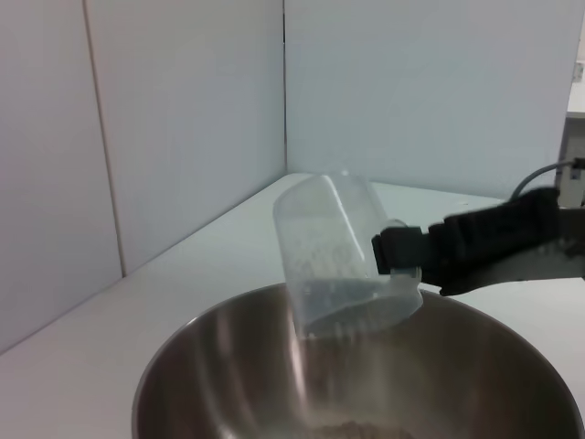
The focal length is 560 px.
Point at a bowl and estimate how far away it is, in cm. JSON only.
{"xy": [445, 374], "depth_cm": 36.2}
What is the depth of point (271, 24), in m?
0.775
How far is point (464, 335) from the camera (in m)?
0.358
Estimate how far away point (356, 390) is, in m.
0.386
